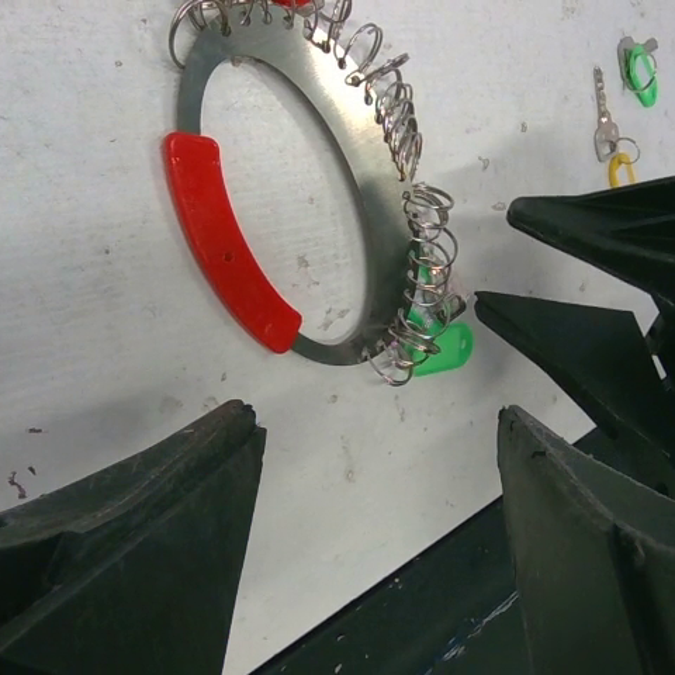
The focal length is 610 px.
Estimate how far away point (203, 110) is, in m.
0.20
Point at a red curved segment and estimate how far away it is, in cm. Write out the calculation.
Position in the image: (243, 288)
Edges: (173, 132), (279, 352)
Size in pixels = sqrt((279 - 173)^2 + (352 - 132)^2) = 244 px
Real size ≈ 8.1 cm
Distance from the camera = focal length * real size / size in pixels = 610 * 8.1 / 244 = 20.2 cm
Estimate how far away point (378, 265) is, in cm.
25.2
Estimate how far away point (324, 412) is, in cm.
24.5
